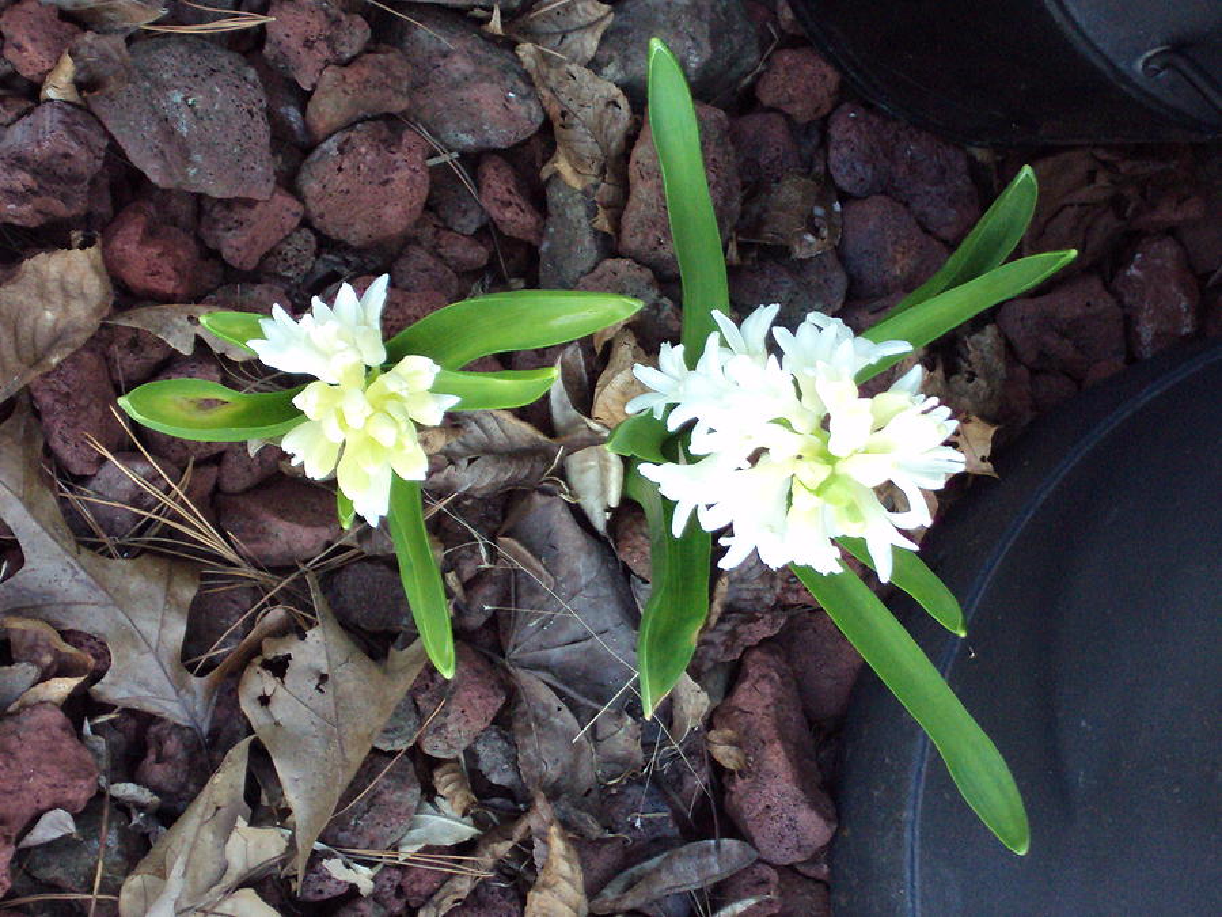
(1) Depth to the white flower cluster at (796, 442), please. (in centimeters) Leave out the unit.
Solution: 36.8
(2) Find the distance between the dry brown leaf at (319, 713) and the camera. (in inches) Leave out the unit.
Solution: 18.3
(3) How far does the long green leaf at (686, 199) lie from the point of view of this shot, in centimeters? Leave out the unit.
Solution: 43.5
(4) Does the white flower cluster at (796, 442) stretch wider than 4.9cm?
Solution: Yes
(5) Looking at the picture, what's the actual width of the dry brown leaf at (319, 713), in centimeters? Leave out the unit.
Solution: 4.6
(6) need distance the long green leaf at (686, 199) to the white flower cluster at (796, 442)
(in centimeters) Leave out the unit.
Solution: 10.1
